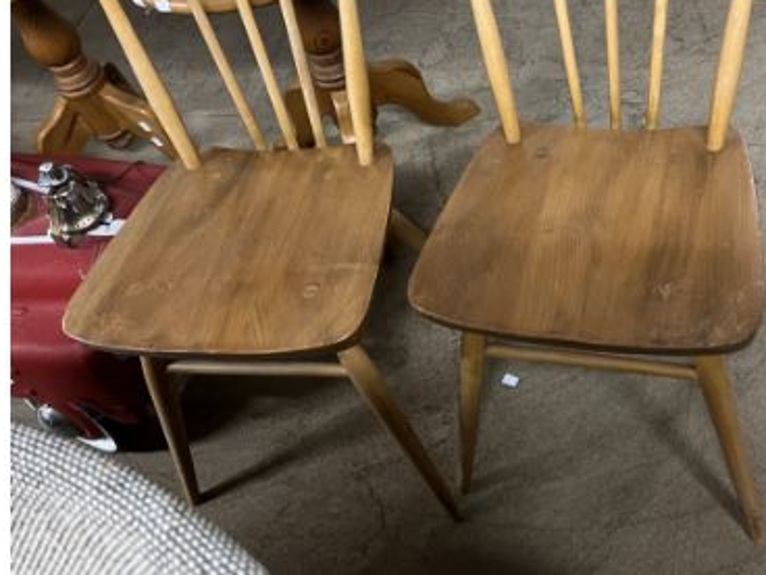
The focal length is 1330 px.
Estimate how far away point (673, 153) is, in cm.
138.4
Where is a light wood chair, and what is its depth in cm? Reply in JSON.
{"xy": [610, 188], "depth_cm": 136.0}
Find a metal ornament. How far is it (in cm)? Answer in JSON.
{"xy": [71, 203], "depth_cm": 156.4}
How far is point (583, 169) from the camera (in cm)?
138.8
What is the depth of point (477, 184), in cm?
139.2
